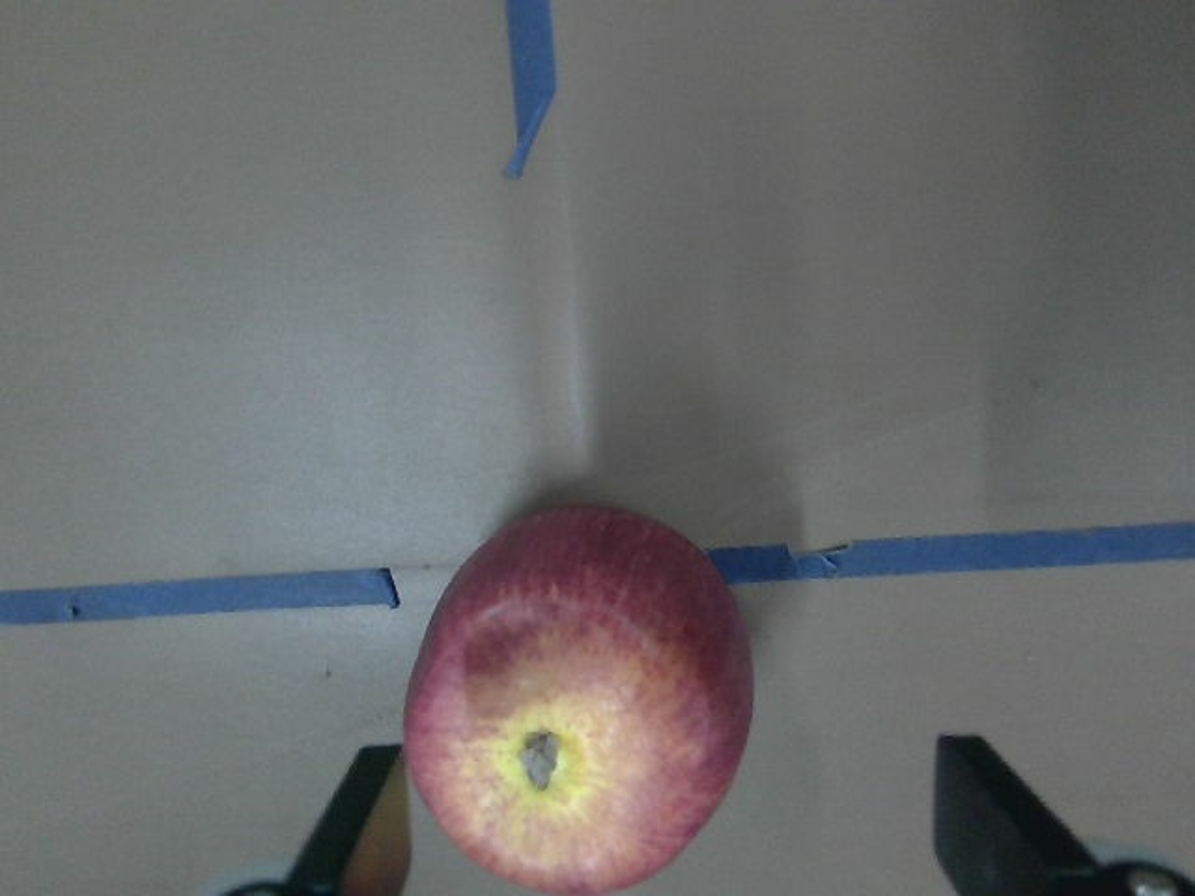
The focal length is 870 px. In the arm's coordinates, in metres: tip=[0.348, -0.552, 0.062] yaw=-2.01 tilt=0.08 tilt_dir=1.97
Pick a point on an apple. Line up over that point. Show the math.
Apple: pixel (579, 719)
Going straight down, the gripper lands at: (665, 757)
Error right in the picture ≈ -0.016 m
Error up in the picture ≈ 0.007 m
Picture right, in the arm's axes = (cos(yaw), sin(yaw)) = (cos(-2.01), sin(-2.01)) = (-0.425, -0.905)
Picture up, in the arm's axes = (-sin(yaw), cos(yaw)) = (0.905, -0.425)
Move = error right · picture right + error up · picture up = -0.016 · (-0.425, -0.905) + 0.007 · (0.905, -0.425) = (0.013, 0.012) m
Target = tip + move = (0.348, -0.552) + (0.013, 0.012) = (0.361, -0.540) m
Length of the move = √(0.013² + 0.012²) = 0.018 m
Already lined up (within 0.02 m)? 0.018 < 0.02, so yes
